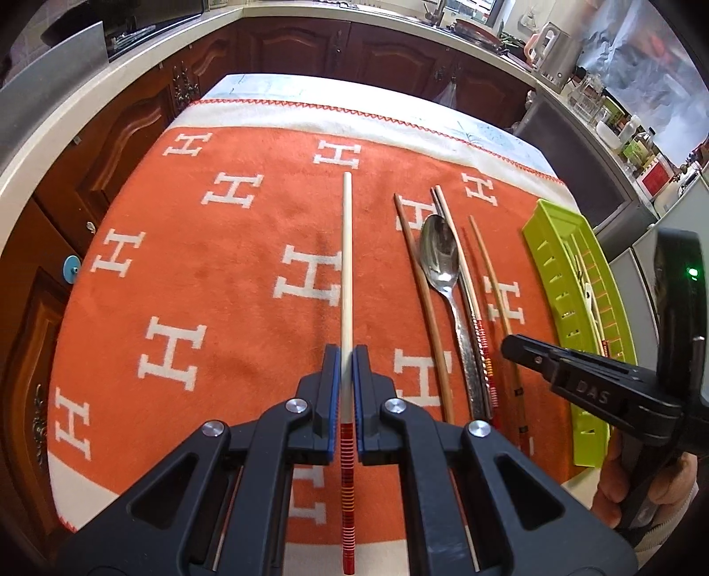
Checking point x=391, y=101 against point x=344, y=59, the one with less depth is point x=391, y=101.
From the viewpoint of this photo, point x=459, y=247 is 0.234m away.
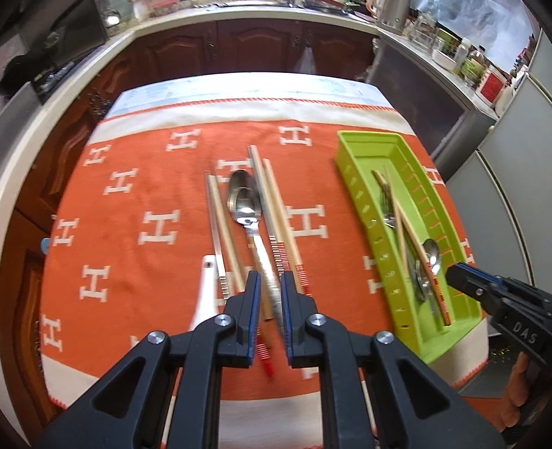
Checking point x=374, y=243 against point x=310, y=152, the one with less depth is point x=374, y=243.
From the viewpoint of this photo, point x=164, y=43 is 0.584m away.
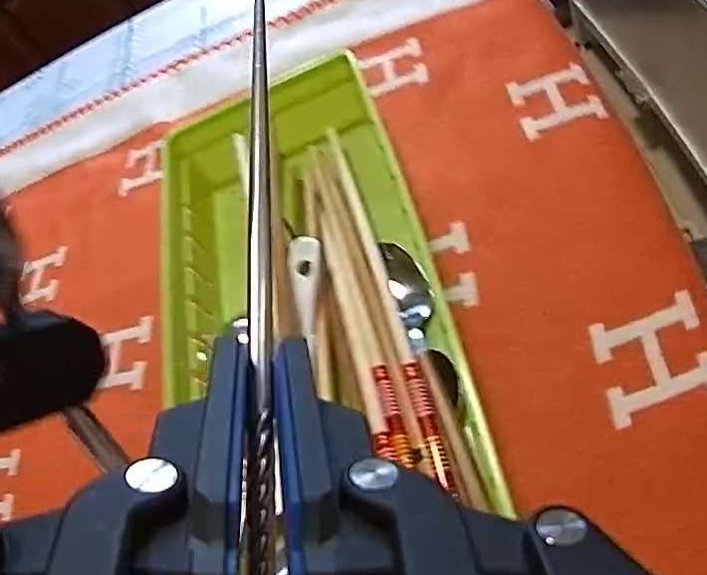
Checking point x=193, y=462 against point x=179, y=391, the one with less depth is point x=193, y=462.
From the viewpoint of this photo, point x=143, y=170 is 0.398m away.
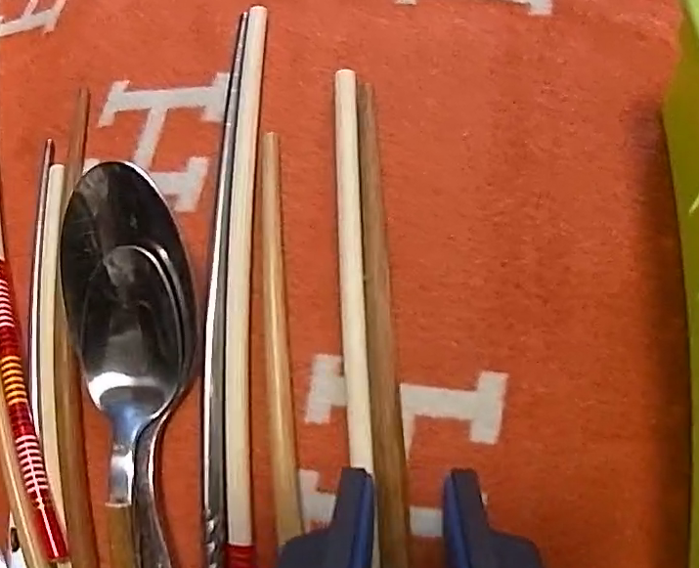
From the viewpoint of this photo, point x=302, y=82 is 0.164m away.
